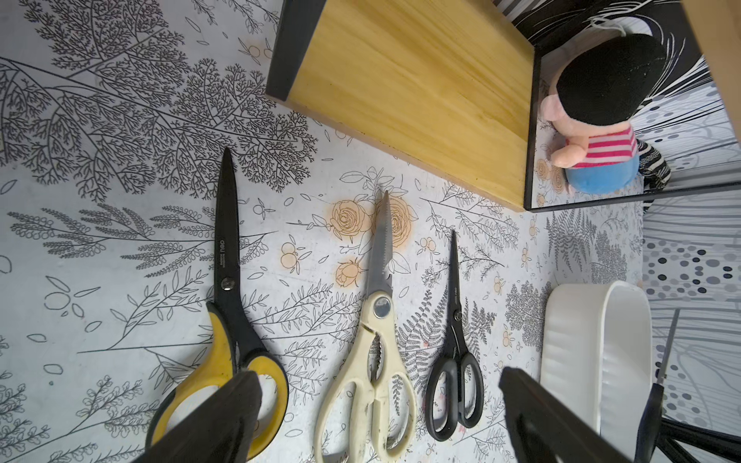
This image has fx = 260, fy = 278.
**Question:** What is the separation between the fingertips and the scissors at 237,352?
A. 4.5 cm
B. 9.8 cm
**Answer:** B

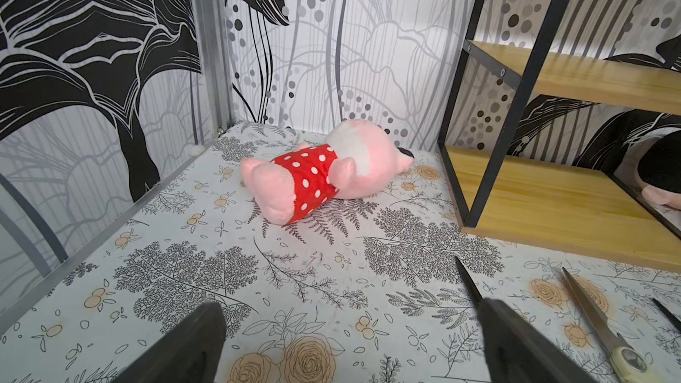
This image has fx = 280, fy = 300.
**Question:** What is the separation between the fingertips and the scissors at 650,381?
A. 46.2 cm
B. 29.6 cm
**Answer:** B

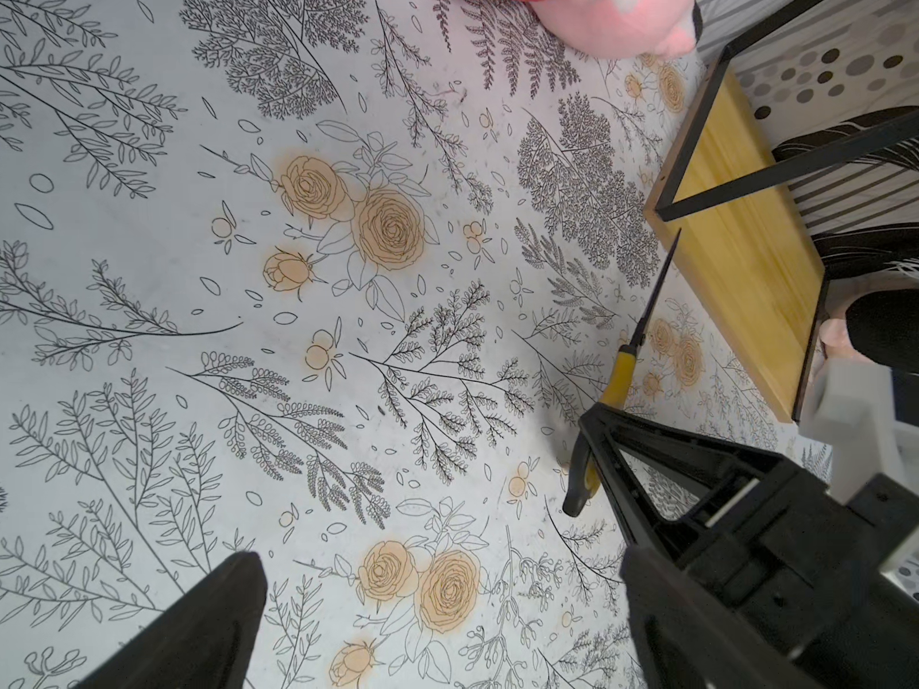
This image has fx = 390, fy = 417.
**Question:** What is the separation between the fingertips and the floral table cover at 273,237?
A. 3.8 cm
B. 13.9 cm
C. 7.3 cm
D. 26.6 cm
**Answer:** B

